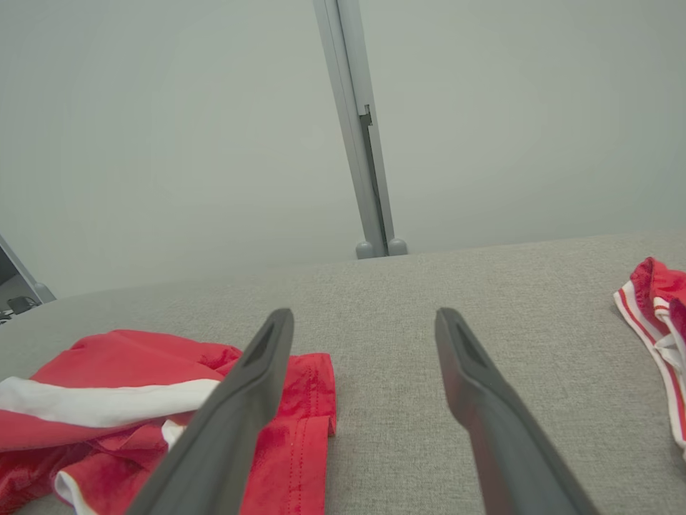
[request] What's the camera depth reading for the spot at 185,101?
[reply] About 0.710 meters from the camera.
[request] What's the depth to the spot at 289,491?
[reply] That's 0.164 meters.
[request] distance the spot at 579,163 and the spot at 366,419
[reply] Looks like 0.632 meters.
[request] distance from camera to the spot at 579,163?
[reply] Estimated at 0.623 meters.
